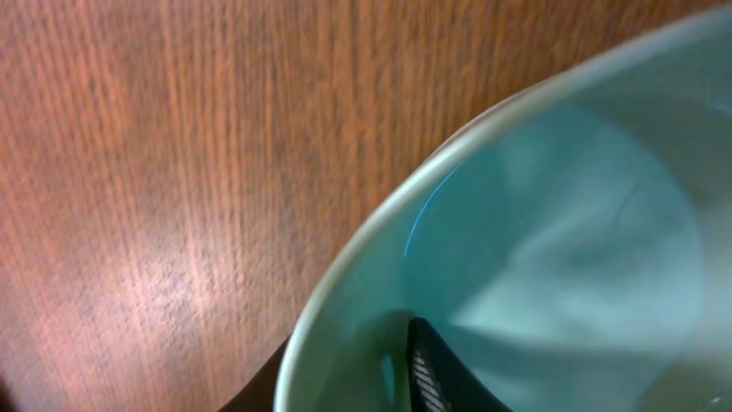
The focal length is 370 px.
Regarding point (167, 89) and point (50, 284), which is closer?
point (167, 89)

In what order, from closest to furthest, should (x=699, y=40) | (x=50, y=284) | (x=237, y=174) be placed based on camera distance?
(x=699, y=40) → (x=237, y=174) → (x=50, y=284)

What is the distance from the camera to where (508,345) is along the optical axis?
9.4 centimetres

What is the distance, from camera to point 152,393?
0.420 feet

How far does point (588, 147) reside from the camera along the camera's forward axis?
2.90 inches

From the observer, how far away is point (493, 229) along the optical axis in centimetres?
8.3

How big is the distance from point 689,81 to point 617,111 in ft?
0.042

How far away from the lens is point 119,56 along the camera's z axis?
0.265 ft

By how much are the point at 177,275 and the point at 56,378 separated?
76 millimetres

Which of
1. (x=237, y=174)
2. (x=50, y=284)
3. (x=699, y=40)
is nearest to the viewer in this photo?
(x=699, y=40)

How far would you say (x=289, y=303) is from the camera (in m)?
0.104

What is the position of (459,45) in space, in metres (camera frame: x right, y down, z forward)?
(0.018, -0.032, 0.072)

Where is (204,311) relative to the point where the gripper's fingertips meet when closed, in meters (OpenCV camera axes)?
(-0.047, -0.003, 0.014)

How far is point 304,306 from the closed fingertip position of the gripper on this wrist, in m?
0.019

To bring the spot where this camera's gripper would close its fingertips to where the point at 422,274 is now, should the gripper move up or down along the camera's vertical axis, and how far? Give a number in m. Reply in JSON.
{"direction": "up", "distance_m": 0.018}

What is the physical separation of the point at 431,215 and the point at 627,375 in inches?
2.67

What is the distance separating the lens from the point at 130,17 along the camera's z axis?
0.253 ft

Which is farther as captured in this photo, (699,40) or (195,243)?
(195,243)

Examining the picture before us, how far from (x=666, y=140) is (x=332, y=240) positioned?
74 mm

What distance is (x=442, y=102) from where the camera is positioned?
0.252ft

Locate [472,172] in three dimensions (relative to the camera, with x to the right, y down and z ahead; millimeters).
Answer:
(22, -7, 78)

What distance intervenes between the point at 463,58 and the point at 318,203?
4.5 centimetres

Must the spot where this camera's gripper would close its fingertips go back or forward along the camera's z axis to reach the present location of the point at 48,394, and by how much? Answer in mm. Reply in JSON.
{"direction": "forward", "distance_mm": 40}

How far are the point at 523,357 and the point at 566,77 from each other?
2.70 inches

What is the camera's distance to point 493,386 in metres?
0.100

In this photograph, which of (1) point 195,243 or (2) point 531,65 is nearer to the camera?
(2) point 531,65

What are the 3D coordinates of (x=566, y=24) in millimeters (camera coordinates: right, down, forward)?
(37, -34, 68)
